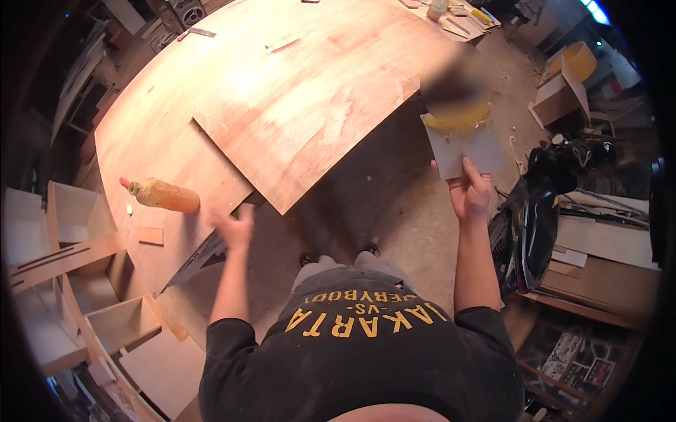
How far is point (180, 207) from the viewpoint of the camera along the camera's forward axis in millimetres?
557

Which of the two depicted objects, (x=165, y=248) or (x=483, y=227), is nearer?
(x=483, y=227)

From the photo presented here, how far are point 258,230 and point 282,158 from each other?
898 mm

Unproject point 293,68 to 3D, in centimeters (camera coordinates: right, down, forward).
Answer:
(-15.7, -54.2, 67.4)

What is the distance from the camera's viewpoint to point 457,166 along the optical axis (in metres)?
0.34

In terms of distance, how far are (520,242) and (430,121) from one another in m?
1.03

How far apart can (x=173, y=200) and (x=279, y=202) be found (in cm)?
33.4

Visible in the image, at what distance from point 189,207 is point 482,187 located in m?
0.78

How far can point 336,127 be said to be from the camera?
662 millimetres

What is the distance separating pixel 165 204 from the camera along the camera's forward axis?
0.49 metres

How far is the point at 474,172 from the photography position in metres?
0.32

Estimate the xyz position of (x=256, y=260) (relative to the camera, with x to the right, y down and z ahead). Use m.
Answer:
(-0.547, 0.326, 1.400)

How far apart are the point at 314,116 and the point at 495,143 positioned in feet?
6.35

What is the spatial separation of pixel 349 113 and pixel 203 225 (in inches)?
24.67

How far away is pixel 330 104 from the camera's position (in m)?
0.67

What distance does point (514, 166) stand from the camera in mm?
1616

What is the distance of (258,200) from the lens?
0.91 metres

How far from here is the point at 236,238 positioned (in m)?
0.51

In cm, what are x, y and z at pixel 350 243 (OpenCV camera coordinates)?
(10.3, 21.2, 149.0)
